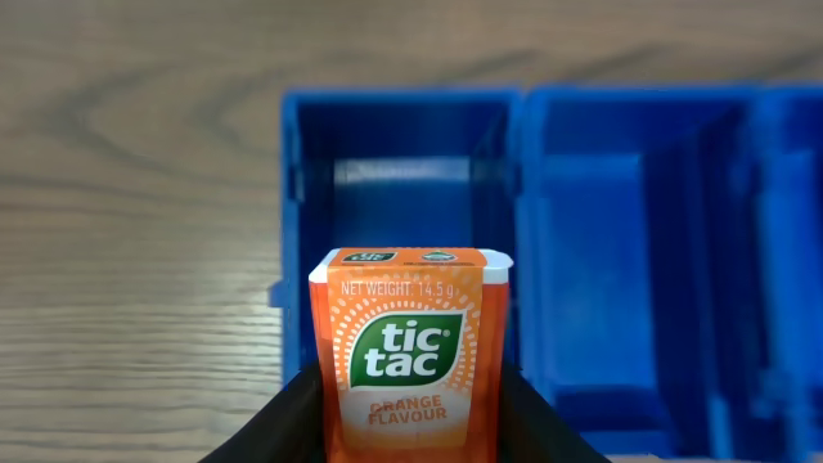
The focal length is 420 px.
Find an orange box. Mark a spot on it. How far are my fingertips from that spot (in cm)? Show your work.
Where the fingertips would meet: at (403, 386), depth ≈ 9.6 cm
Orange box: at (409, 302), depth ≈ 7.6 cm
Ahead = object depth - fingertip depth = 7.6 - 9.6 = -2.0 cm
Right of the fingertips ≈ 0.1 cm
Down from the fingertips ≈ -2.3 cm
Distance = √(ahead² + right² + down²) = √((-2.0)² + 0.1² + (-2.3)²) = 3.0 cm
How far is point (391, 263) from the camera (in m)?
0.077
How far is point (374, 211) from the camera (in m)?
0.240
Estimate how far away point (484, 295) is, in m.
0.077
